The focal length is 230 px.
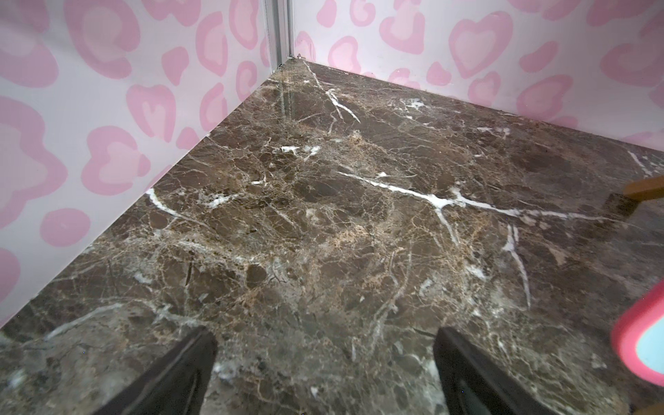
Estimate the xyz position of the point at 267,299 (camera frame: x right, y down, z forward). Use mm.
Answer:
(-40, 62, 165)

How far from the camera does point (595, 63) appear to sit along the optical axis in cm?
28.1

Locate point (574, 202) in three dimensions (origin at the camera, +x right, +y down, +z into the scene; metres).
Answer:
(0.251, -0.004, 0.233)

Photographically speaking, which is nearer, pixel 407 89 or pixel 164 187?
pixel 164 187

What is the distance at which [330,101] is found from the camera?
0.320 metres

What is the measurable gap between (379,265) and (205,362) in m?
0.132

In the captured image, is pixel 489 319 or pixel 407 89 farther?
pixel 407 89

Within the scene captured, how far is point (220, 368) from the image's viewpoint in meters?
0.141

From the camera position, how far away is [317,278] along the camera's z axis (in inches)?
6.92

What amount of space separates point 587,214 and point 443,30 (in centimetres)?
26.5

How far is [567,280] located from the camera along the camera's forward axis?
7.27 inches

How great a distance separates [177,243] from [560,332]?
28.8cm

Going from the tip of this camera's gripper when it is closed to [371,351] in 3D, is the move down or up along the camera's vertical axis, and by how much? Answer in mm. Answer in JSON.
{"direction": "down", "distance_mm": 37}

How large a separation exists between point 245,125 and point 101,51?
13.0 cm

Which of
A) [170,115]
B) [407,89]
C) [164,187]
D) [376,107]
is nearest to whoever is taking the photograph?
[164,187]

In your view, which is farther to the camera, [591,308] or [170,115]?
[170,115]

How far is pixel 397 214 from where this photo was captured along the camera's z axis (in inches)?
8.41

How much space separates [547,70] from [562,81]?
2.4 centimetres

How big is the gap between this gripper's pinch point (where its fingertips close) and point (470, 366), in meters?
0.052

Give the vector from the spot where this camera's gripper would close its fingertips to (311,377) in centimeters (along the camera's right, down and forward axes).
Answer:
(-0.8, 4.6, 4.5)

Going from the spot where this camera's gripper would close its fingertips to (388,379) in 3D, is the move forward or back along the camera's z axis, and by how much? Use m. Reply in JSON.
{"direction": "forward", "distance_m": 0.046}

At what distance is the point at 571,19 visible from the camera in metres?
0.264

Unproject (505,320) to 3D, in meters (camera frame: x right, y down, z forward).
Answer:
(0.128, 0.076, 0.165)

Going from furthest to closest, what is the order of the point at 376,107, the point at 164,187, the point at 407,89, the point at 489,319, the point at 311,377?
the point at 407,89
the point at 376,107
the point at 164,187
the point at 489,319
the point at 311,377

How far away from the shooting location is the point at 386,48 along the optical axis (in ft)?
1.165

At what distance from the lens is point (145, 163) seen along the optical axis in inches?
10.27

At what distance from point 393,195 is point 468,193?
0.077 meters
